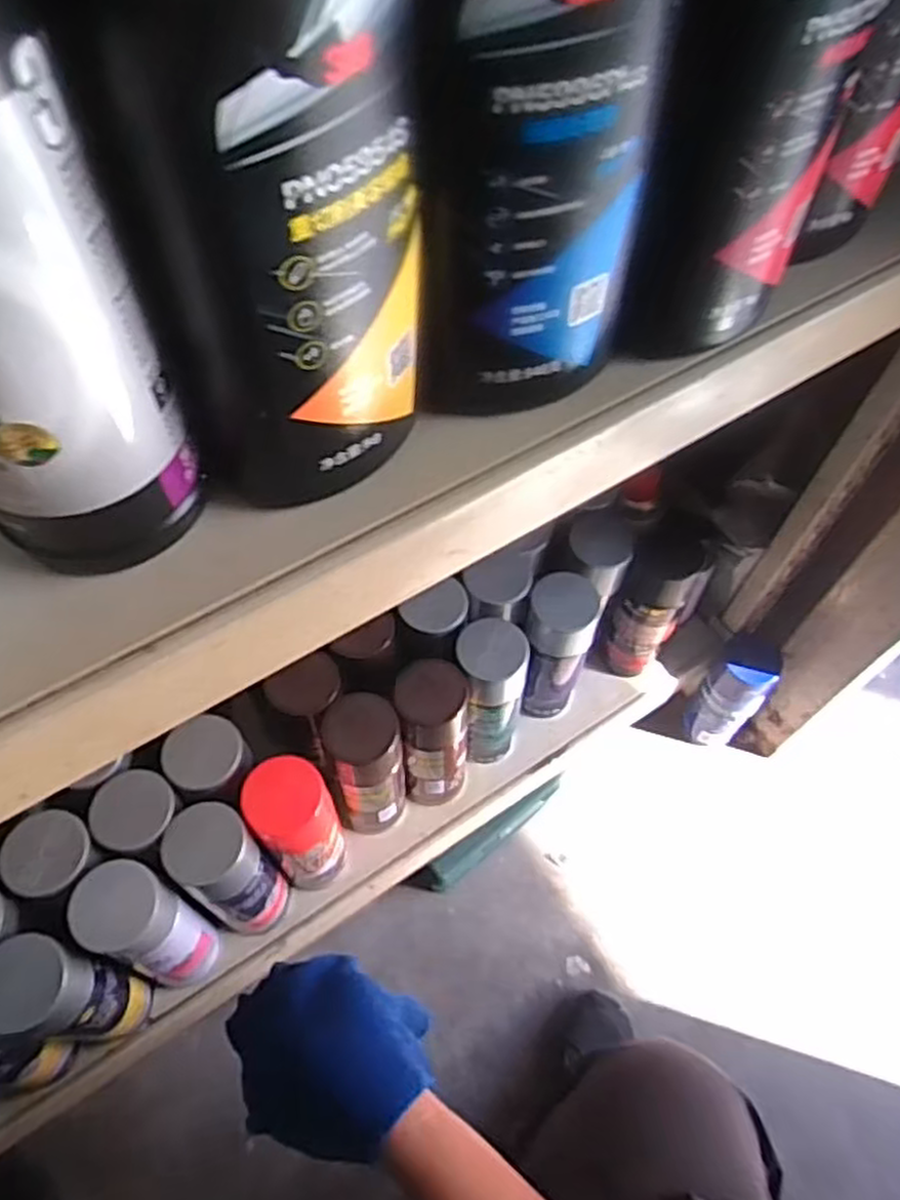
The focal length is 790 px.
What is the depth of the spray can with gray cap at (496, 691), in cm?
75.0
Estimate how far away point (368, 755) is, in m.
0.668
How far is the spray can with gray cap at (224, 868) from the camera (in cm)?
66.1
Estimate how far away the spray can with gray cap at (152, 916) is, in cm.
63.9
